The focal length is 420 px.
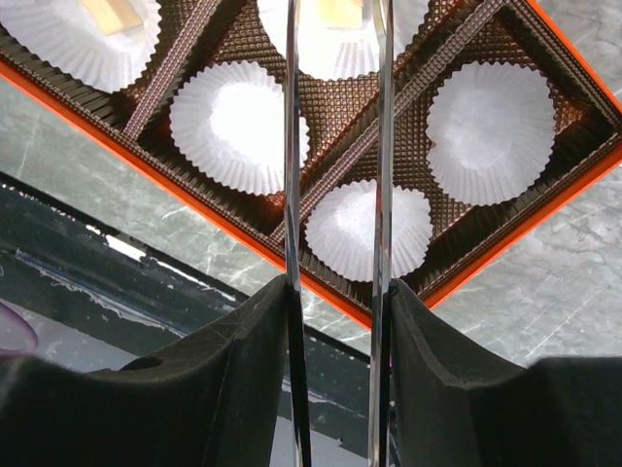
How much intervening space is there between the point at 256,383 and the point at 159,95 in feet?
0.64

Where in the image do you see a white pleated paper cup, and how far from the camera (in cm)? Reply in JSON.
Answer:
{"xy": [491, 131], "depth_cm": 25.8}

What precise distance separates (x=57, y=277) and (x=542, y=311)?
0.41 m

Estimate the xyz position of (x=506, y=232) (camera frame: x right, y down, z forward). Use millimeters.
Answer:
(121, -1, 250)

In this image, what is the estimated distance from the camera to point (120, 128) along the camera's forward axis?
0.25 m

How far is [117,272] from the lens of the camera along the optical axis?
37.2cm

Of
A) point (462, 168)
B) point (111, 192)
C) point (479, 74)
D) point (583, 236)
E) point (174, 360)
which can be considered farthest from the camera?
point (111, 192)

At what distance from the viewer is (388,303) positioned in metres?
0.12

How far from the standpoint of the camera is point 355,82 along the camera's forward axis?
24.8cm

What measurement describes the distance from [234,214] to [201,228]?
77 mm

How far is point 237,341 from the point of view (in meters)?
0.09

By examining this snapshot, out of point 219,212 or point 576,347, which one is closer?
point 219,212

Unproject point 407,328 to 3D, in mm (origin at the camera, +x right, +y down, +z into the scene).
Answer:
(22, 21, 94)

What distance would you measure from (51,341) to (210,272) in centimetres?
18.9

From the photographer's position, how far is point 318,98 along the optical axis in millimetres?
260

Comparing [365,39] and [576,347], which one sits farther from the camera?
[576,347]

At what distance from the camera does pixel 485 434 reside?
0.04 meters

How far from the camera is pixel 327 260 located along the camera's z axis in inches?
11.70
